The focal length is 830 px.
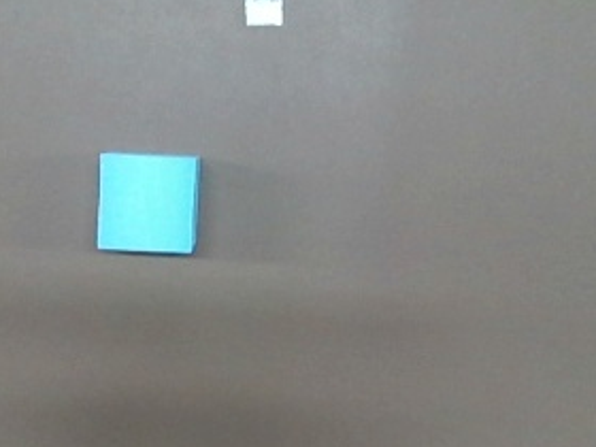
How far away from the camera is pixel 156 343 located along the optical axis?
1.905 ft

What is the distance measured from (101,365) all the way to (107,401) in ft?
0.090

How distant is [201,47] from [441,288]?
0.237m

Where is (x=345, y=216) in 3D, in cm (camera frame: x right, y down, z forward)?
(3.2, -0.5, 58.3)

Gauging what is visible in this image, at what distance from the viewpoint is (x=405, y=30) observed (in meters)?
0.570

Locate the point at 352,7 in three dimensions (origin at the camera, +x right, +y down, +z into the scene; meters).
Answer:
(0.035, -0.144, 0.565)

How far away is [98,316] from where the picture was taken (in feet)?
1.883

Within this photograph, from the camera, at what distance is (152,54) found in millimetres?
555

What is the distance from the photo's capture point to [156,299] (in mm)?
577

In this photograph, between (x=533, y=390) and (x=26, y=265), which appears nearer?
(x=26, y=265)

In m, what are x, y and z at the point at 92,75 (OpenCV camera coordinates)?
(-0.140, -0.100, 0.553)

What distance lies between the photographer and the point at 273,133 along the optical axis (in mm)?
570

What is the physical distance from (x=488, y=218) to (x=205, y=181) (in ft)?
0.650

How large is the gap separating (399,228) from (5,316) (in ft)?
0.935

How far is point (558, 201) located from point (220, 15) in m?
0.265

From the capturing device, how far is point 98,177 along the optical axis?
1.844ft

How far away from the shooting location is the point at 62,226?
0.564 meters

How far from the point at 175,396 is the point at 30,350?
110 mm

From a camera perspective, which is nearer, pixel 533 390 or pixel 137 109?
pixel 137 109

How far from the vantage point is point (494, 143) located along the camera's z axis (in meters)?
0.586
